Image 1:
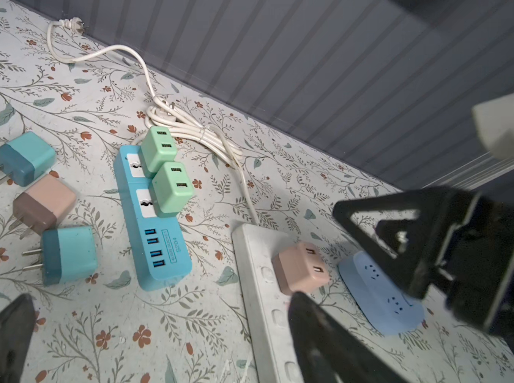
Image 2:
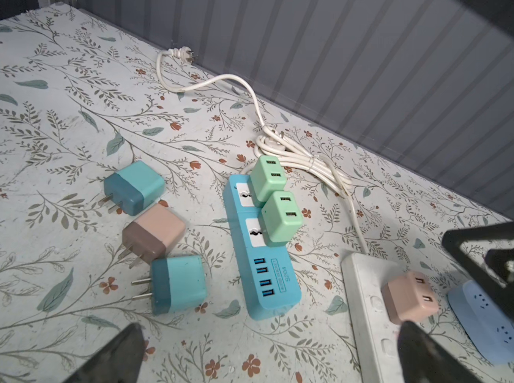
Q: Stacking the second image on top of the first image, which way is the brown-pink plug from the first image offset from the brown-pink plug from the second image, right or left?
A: Left.
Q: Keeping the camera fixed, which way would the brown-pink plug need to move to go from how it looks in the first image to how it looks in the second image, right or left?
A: Right.
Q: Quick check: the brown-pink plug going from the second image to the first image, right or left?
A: Left.
